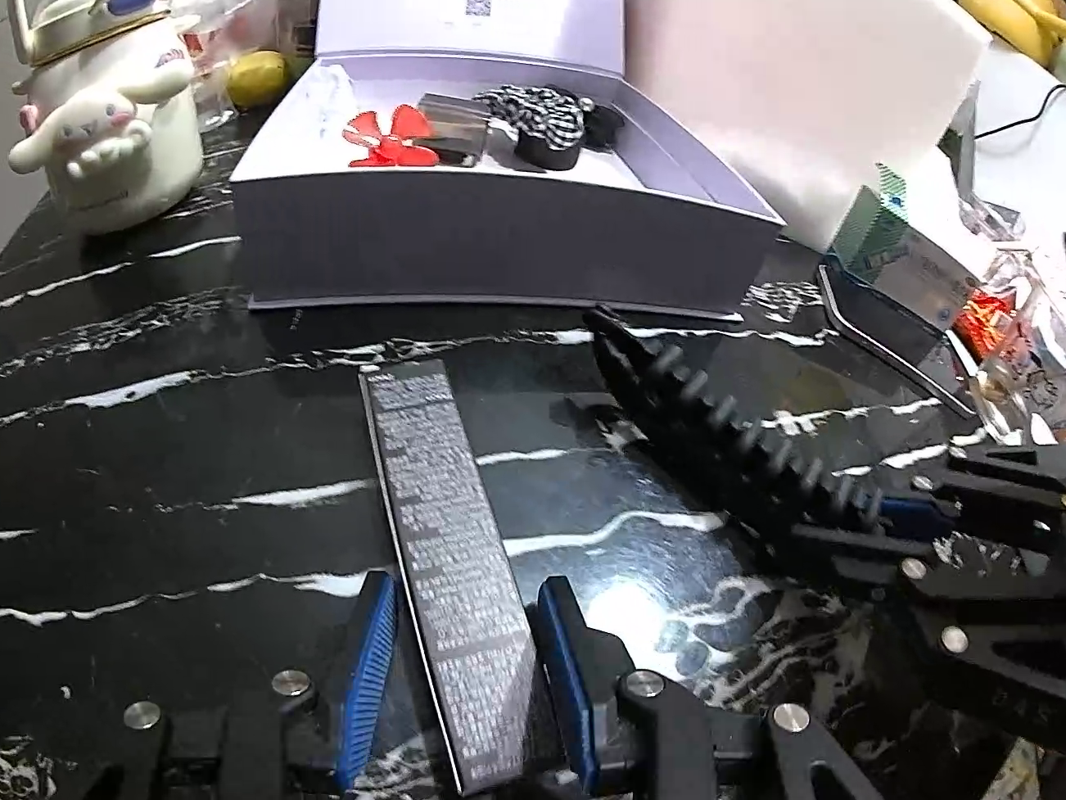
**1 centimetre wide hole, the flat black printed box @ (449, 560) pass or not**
no

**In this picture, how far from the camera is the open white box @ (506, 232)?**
17.1 centimetres, roughly.

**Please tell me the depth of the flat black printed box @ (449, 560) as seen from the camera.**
Close to 11.7 centimetres.

